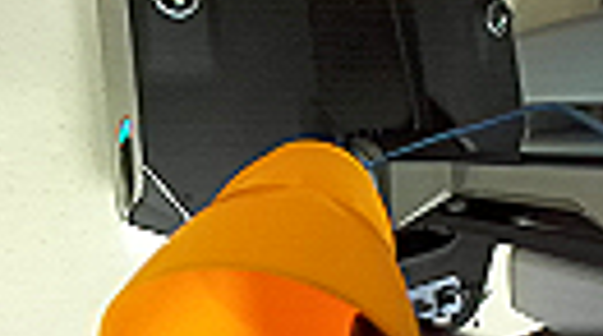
(1) Not the pixel distance, the real one: how far is pixel (411,260) from the orange bowl at (278,264), in cm? A rough figure will do. Just the number.
Solution: 51
(2) Checking: how far is the orange bowl at (278,264) from my camera right now, in cm? A rough figure will do. Just the number.
Solution: 11
(3) What is the direct line distance between pixel (149,301) and pixel (232,296), in cm? A rough figure will do. Just the number.
Solution: 4
(4) distance from camera to pixel (232,296), in cm? A rough figure will do. Just the number.
Solution: 17
(5) Pixel (149,301): more than 8.4 centimeters from the lens or not?
Solution: Yes.
(6) Which one is more distant from the lens: pixel (411,260) or pixel (62,181)?
Solution: pixel (62,181)
(7) Camera-to-pixel (57,48) range, in cm? A rough figure will do. Just the number.
Solution: 69
